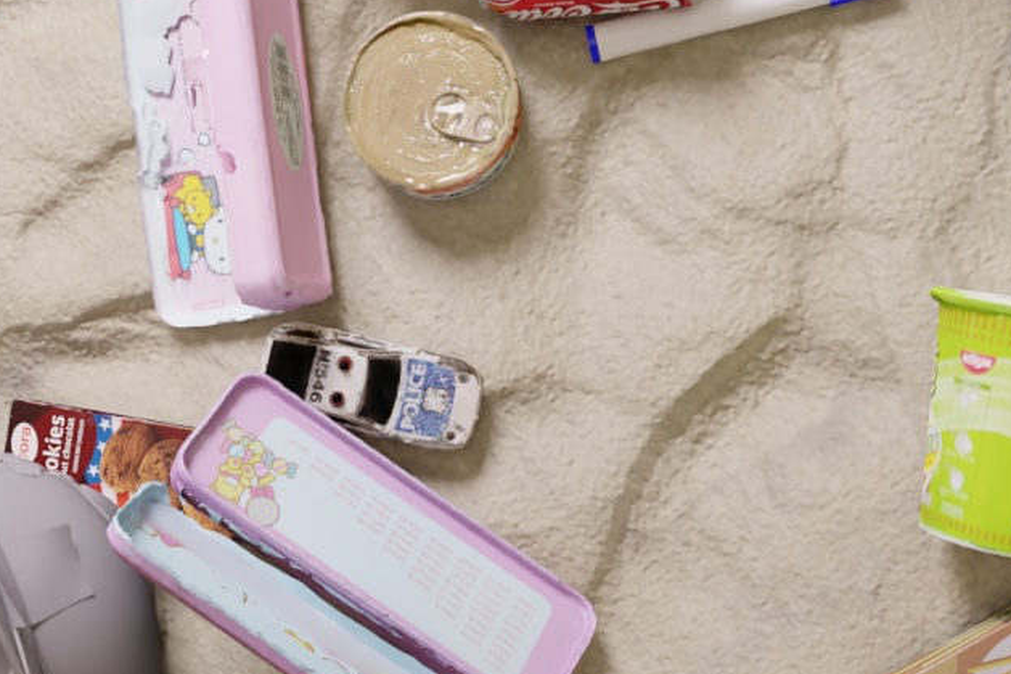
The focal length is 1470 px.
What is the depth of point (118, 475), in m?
0.73
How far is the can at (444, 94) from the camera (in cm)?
71.8
